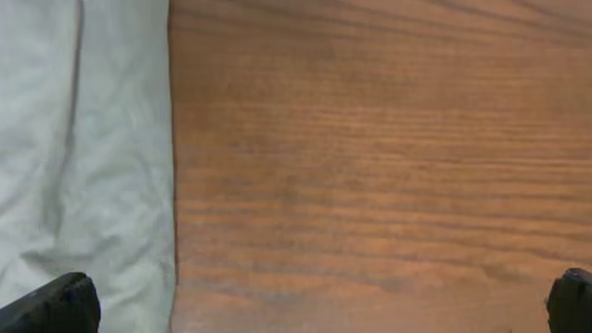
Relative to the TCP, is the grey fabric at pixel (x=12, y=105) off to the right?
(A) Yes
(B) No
B
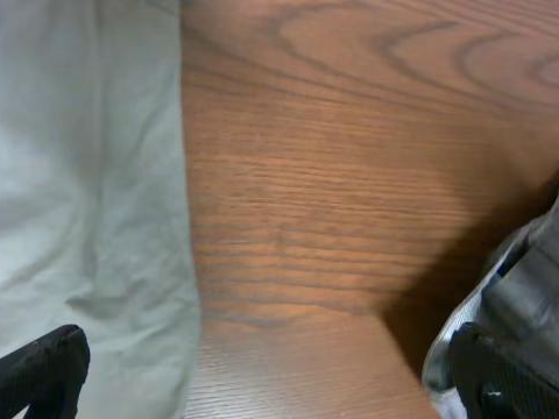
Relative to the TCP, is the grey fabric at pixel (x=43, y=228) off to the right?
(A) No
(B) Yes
A
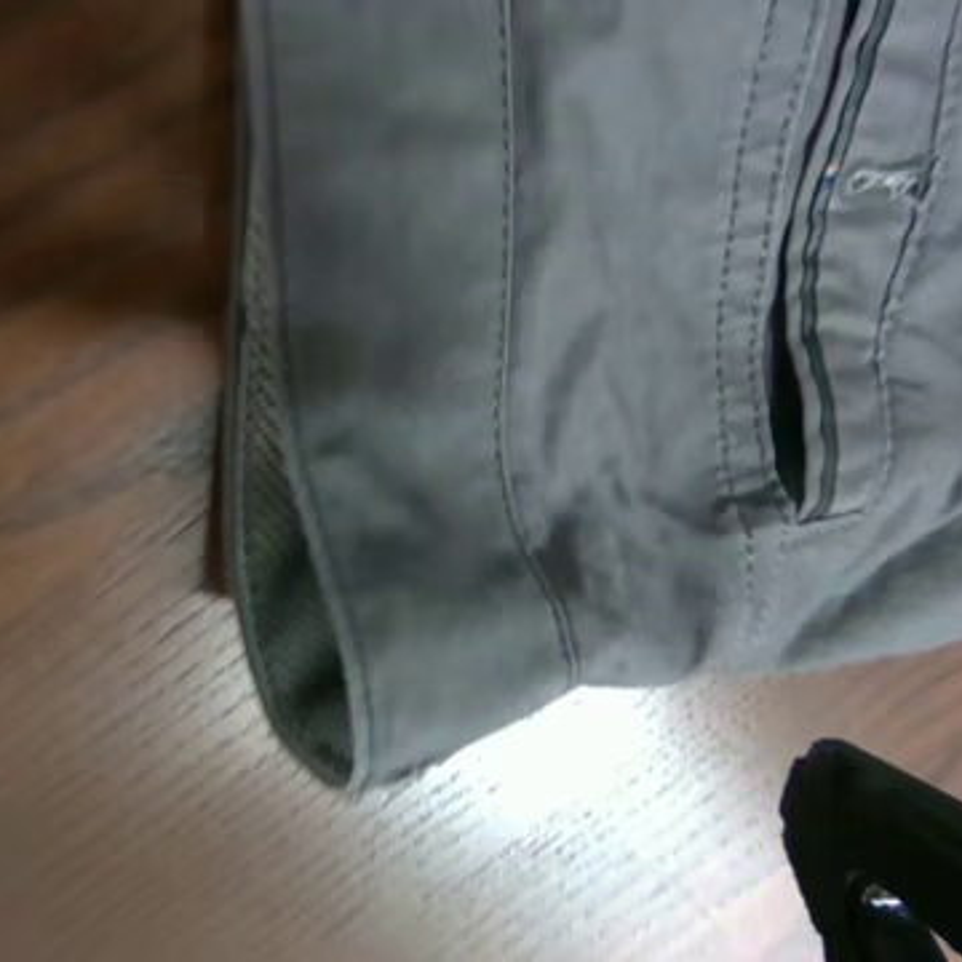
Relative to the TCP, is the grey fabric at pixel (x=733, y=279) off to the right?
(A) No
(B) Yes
B
